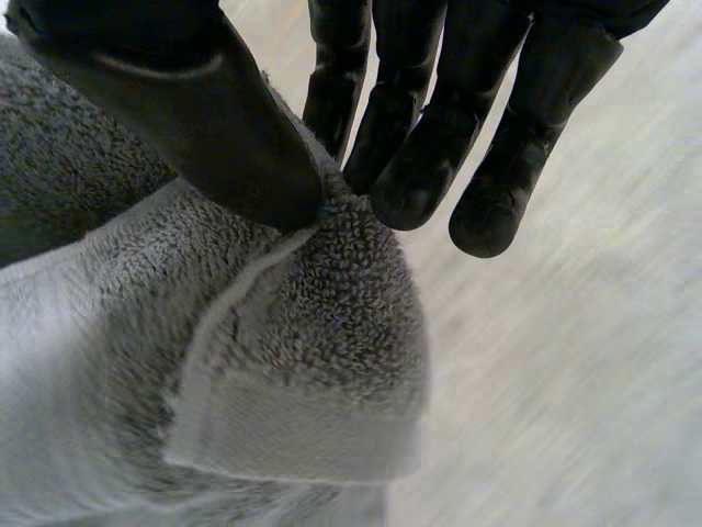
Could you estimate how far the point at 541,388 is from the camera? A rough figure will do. The camera is 0.50m from the point at 541,388.
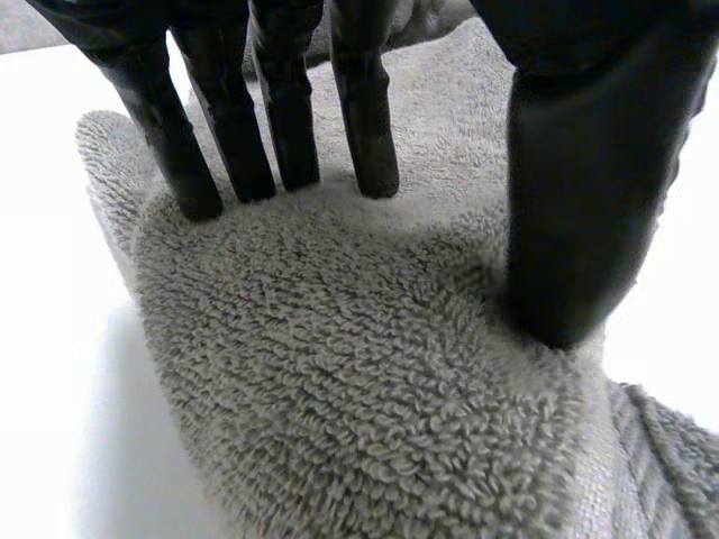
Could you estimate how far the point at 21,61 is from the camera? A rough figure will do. The camera is 0.54m from the point at 21,61.
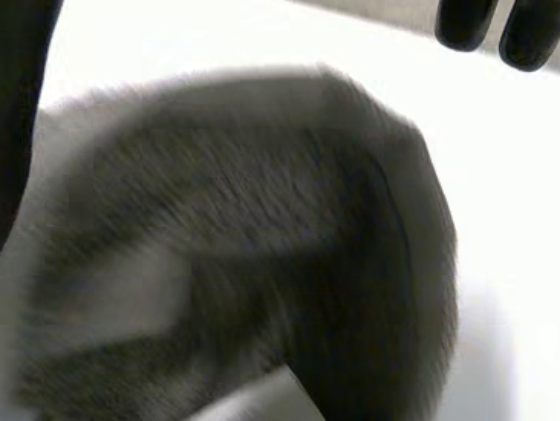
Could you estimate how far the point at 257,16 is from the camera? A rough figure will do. The camera is 0.57m from the point at 257,16.
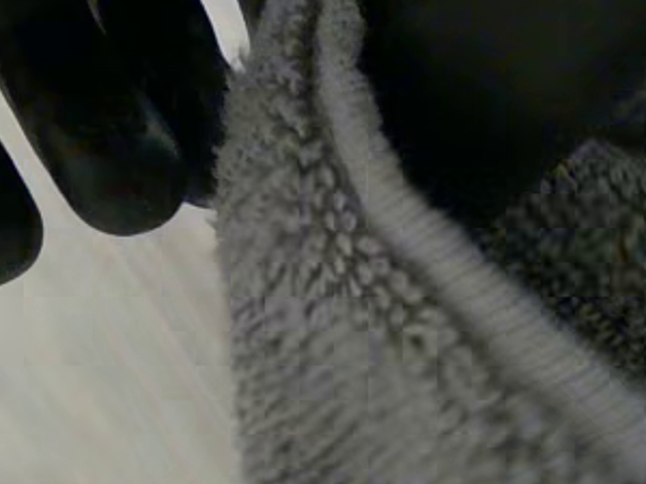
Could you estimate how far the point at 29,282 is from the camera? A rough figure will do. The camera is 0.57m from the point at 29,282.
